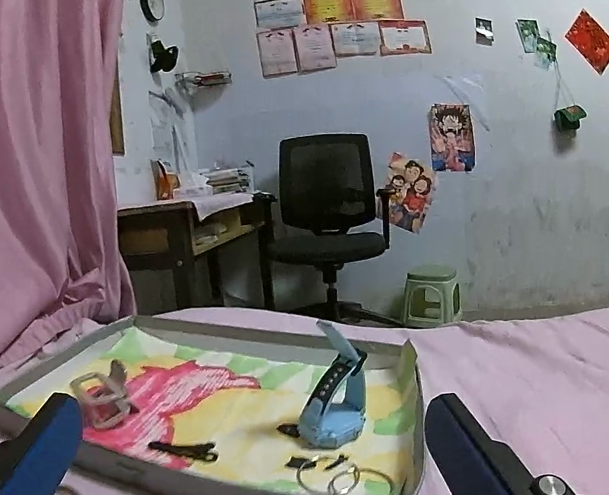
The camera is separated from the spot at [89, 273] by 97.2cm.
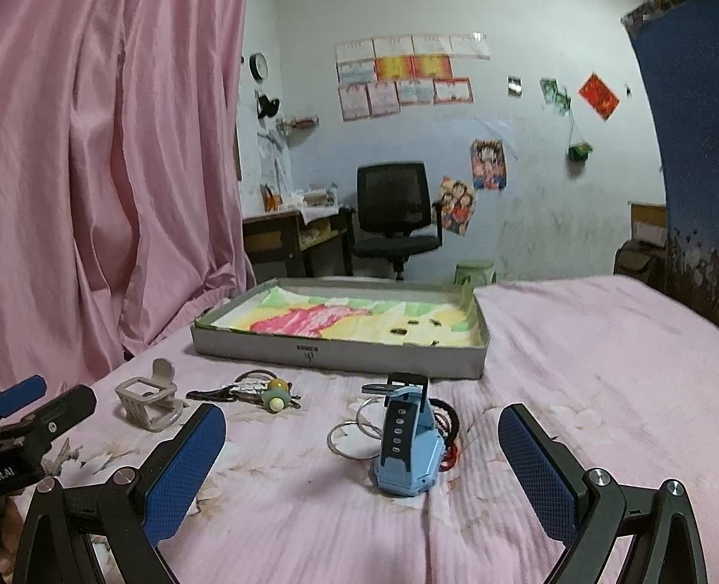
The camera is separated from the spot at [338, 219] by 181.4cm.
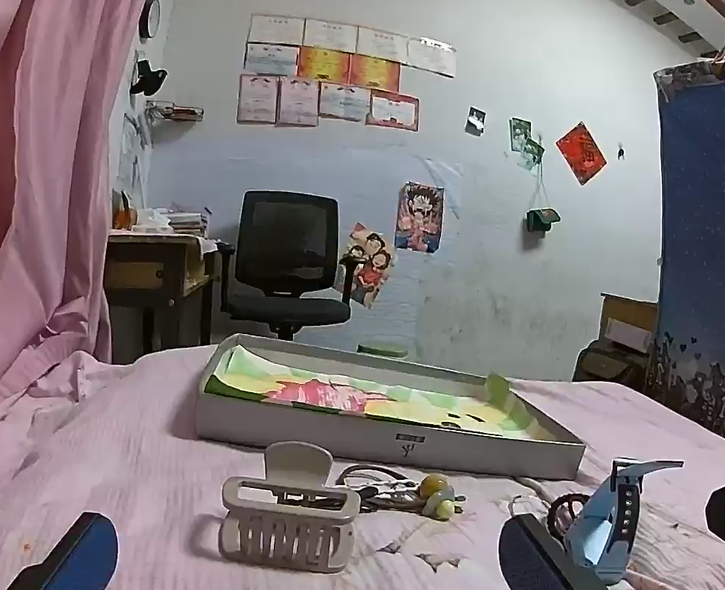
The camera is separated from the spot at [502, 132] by 251.5cm.
